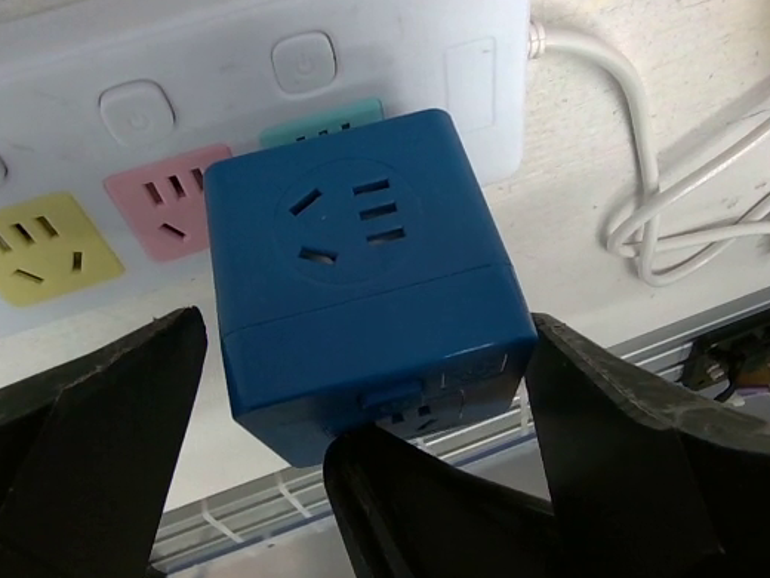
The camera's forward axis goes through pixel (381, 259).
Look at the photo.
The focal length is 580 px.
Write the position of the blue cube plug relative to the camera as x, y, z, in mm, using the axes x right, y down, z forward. (-2, 8, 115)
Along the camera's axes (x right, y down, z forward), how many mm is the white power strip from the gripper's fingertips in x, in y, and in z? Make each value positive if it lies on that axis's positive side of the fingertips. (10, -77, -8)
